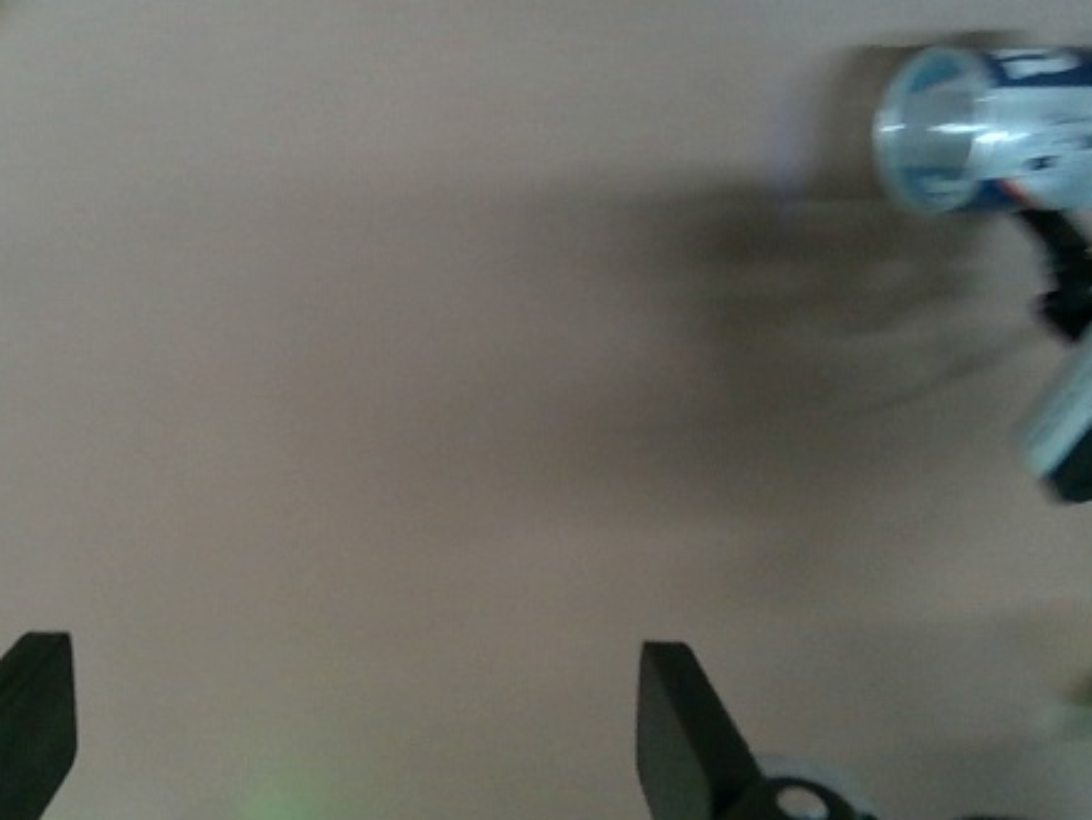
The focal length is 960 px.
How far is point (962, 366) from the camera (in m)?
0.540
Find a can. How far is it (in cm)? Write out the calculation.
Position in the image: (984, 129)
Opposite edges: (1026, 50), (1026, 206)
Apparent size = 206 - 50 = 156 px
Physical size: about 6.7 cm
Depth = focal length * physical size / apparent size = 960 * 6.7 / 156 = 41.2 cm
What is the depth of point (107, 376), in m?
0.484
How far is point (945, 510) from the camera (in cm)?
58.0
